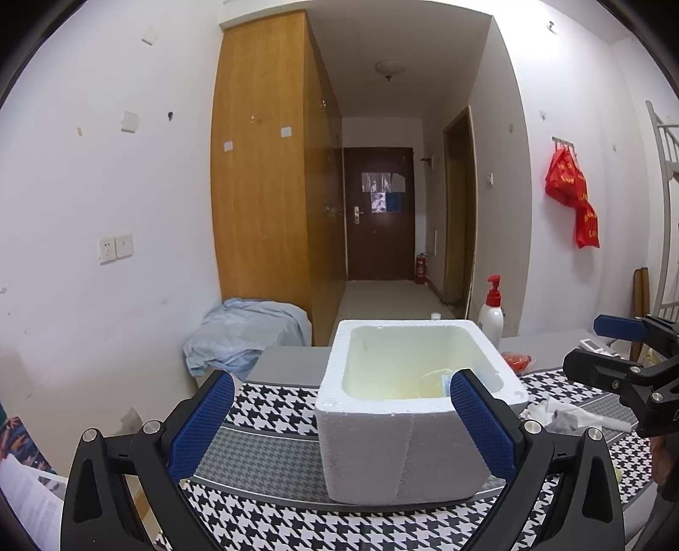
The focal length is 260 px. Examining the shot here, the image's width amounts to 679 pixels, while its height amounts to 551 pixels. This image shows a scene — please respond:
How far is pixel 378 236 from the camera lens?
379.3cm

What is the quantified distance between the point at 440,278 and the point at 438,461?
306.8 centimetres

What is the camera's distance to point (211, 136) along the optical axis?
122.5 centimetres

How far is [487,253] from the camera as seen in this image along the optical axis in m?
1.743

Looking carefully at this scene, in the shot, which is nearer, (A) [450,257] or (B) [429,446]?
(B) [429,446]

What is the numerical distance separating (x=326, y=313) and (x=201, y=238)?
1111 mm

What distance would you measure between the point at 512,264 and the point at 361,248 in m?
2.642

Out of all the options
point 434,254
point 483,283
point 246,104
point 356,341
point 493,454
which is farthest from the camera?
point 434,254

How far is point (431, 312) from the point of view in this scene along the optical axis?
8.806ft

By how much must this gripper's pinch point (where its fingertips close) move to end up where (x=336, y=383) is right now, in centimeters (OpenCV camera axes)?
(-0.4, 4.0, 8.0)

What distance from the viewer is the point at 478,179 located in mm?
1765

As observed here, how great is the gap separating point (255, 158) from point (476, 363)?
1458 mm

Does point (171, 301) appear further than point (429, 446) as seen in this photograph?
Yes

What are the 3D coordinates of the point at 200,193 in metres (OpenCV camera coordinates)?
(-0.789, -0.569, 1.233)

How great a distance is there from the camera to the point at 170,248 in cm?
103.0

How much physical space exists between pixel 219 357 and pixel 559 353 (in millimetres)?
1247

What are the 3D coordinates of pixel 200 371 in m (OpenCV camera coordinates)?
(-0.664, 0.361, 1.065)

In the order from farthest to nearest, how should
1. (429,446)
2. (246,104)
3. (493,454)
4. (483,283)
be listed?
1. (483,283)
2. (246,104)
3. (429,446)
4. (493,454)

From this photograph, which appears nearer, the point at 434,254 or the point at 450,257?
the point at 450,257

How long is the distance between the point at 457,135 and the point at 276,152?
203.7 centimetres

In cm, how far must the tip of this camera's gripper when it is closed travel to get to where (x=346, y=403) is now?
7.3

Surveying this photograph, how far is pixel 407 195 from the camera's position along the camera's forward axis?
140.50 inches

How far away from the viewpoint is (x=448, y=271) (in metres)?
2.769

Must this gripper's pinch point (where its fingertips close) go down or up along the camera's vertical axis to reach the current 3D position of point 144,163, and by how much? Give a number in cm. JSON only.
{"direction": "up", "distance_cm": 59.3}

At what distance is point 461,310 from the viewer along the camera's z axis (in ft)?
8.565

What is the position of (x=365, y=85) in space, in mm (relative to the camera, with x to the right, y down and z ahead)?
(267, -2343, 2224)

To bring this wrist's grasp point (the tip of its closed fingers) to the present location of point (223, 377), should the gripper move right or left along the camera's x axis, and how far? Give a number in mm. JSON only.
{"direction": "left", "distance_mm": 50}
